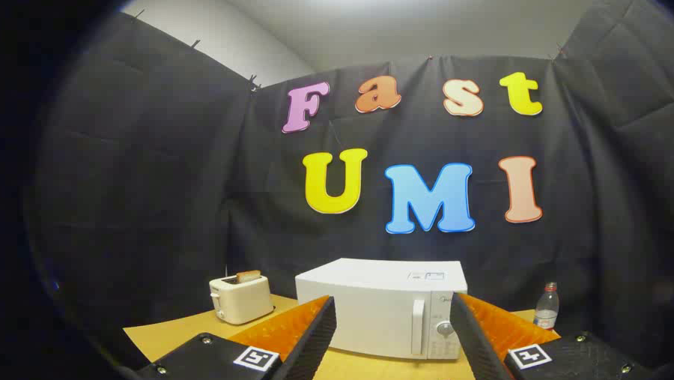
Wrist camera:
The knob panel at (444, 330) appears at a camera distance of 38.7 centimetres.
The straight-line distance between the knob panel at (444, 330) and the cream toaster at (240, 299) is 62.4 centimetres.
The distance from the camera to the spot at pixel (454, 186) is 87.0 centimetres.
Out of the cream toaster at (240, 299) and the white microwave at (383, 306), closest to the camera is the white microwave.
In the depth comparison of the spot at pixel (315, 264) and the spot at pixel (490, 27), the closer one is the spot at pixel (315, 264).
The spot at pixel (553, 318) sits 31.0 centimetres from the camera.
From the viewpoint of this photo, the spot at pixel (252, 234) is 119.9 centimetres away.
